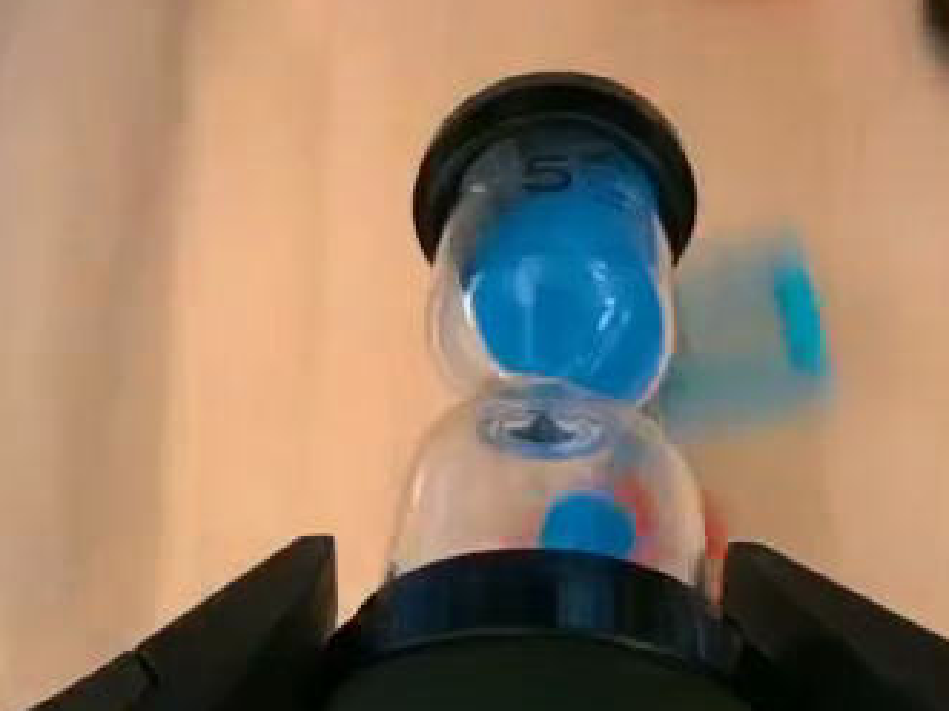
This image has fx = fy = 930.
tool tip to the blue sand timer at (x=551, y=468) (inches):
0.8
